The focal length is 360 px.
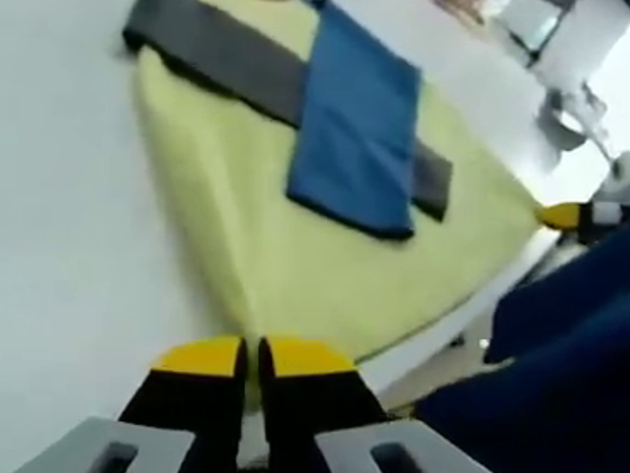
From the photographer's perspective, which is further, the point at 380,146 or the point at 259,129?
the point at 380,146

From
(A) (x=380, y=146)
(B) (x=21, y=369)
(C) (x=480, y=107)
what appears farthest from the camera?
(C) (x=480, y=107)

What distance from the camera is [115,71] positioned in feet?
0.661

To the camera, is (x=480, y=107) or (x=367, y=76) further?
(x=480, y=107)

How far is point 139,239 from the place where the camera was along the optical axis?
0.156 meters

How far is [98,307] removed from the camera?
0.130m

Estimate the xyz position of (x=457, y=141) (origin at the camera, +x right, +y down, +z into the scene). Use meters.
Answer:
(0.170, -0.103, 0.394)

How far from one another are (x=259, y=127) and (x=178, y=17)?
14.1cm

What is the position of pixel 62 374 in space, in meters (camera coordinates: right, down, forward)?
(-0.092, 0.058, 0.109)

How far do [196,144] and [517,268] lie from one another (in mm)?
302

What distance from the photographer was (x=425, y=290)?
0.230 metres

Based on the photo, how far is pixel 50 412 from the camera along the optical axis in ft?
0.324

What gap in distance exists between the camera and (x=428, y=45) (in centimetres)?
63.9

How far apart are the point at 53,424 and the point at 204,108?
0.197 meters

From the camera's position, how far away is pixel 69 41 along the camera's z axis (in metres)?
0.194

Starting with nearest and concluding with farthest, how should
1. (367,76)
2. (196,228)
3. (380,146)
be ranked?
(196,228), (380,146), (367,76)

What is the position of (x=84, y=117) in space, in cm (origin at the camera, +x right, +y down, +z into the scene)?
(-13.2, -6.6, 17.1)

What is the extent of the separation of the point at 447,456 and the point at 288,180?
18.3 centimetres

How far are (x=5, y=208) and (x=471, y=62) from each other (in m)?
0.928

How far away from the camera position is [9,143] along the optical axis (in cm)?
13.7

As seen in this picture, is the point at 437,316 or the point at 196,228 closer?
the point at 196,228

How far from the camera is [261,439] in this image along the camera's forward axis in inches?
5.36

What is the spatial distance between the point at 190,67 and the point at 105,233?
0.142 metres
